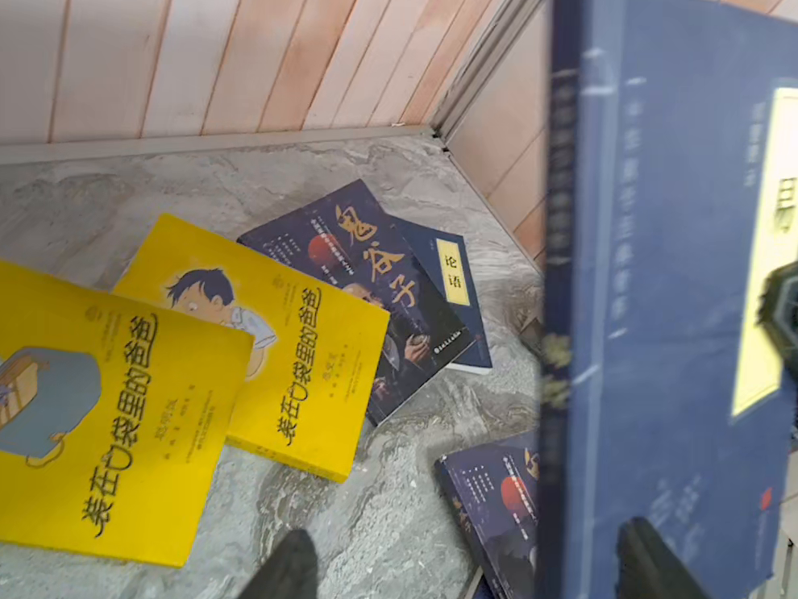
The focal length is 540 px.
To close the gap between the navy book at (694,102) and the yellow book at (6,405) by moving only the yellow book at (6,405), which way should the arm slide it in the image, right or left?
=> right
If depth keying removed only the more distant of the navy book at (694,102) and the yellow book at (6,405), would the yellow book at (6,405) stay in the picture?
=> no
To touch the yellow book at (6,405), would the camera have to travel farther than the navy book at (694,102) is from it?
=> yes
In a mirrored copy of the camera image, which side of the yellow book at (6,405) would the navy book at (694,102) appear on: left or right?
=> left
